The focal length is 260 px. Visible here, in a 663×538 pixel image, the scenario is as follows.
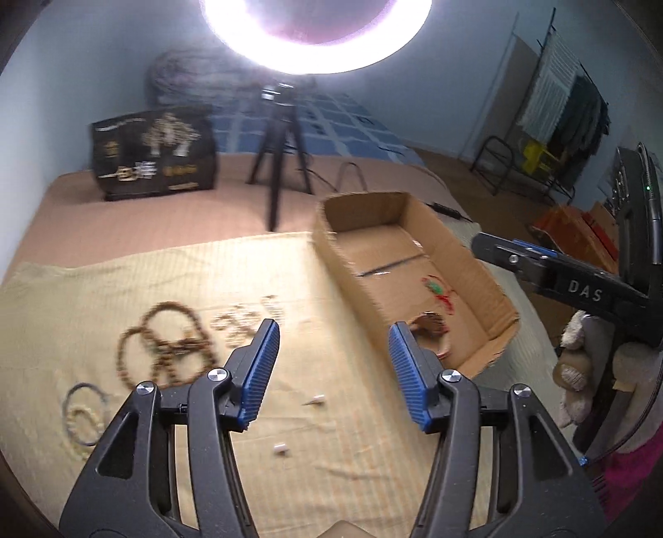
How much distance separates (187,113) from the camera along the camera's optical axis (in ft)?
0.938

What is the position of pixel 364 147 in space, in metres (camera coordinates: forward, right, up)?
(0.658, 0.088, 0.316)

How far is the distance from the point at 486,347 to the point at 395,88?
5.632 feet

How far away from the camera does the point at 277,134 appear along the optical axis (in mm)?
301

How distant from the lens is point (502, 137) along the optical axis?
173.7cm

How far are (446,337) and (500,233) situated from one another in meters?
1.268

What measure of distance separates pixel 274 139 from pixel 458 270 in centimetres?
30.7

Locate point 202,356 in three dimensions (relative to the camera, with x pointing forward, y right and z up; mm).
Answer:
(212, -125, -91)

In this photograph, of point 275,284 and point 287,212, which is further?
point 287,212

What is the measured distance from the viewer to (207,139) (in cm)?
32.4

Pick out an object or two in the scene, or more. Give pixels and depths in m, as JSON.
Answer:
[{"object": "yellow cloth", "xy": [332, 435], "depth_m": 0.190}]

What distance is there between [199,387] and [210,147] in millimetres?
372

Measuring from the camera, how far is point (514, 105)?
148.2 centimetres

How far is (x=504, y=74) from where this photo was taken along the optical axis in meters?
1.271

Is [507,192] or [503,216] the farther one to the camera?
[507,192]

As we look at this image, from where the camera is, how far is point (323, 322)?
26.9 centimetres

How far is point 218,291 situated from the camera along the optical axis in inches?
10.42
